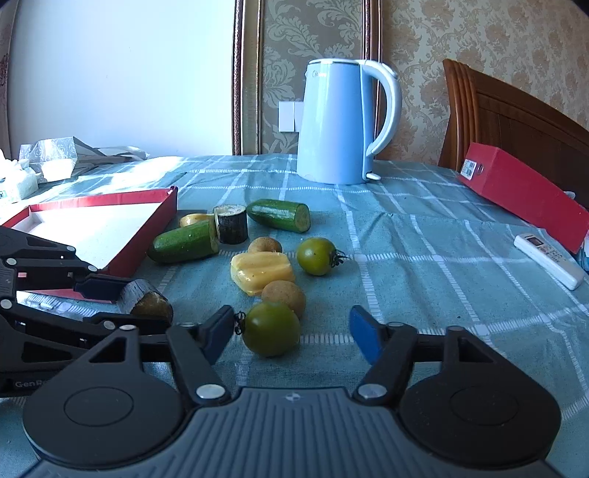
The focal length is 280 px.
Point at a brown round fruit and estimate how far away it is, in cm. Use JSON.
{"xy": [284, 294], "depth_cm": 18.4}
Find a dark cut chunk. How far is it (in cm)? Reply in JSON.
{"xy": [231, 223], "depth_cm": 27.8}
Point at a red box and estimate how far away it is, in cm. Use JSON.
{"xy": [523, 191], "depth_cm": 36.0}
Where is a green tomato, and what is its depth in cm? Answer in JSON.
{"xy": [271, 328], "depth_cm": 15.5}
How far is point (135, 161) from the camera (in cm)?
67.9
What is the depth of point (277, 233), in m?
0.31
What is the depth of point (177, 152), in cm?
78.9
